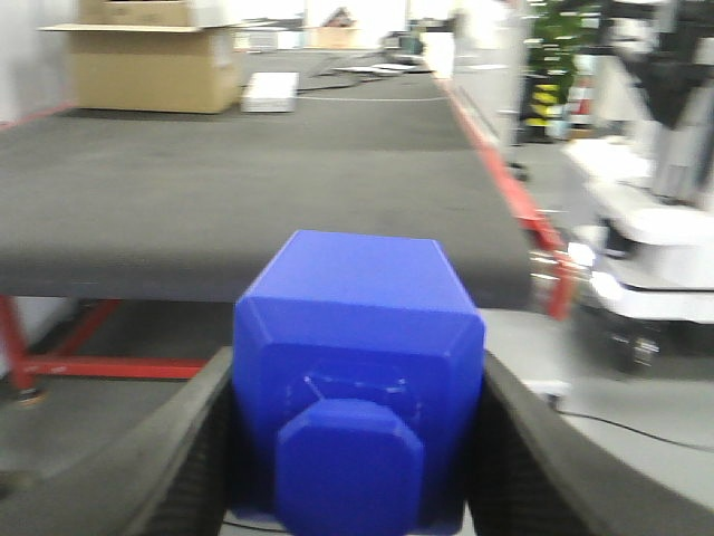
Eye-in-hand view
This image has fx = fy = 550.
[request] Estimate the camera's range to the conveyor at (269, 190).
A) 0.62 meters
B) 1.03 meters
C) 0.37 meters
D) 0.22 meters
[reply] B
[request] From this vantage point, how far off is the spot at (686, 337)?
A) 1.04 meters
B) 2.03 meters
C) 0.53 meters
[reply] B
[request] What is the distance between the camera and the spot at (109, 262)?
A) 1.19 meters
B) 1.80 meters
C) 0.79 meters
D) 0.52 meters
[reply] C
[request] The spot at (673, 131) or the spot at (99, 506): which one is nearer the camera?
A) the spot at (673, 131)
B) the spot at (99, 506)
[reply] B
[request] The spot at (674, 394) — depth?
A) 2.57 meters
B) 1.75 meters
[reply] B
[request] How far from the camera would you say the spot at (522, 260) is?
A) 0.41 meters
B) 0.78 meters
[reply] B
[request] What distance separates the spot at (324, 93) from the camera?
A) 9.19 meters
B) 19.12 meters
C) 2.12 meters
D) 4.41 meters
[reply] C
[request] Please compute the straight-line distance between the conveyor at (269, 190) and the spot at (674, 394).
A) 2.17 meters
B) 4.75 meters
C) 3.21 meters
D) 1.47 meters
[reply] D
